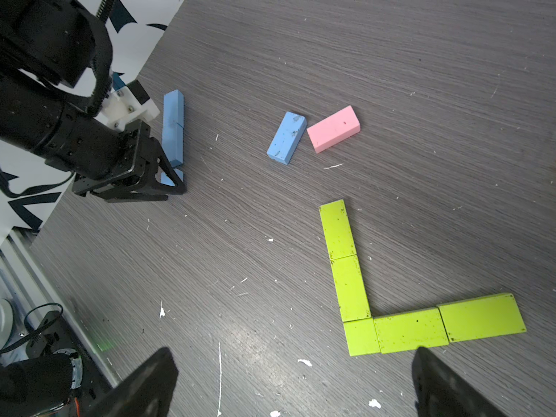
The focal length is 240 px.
How distant is the pink block at pixel 333,128 from the gripper fingertips?

It measures 0.260 meters.

Give me the in-plane correction for aiming the gripper at the longer light blue block at pixel 172,128.

0.203 meters left and 0.035 meters up.

How far forward, along the gripper's axis, is the longer light blue block at pixel 172,128 from the tips of the jaws?

Roughly 0.340 meters.

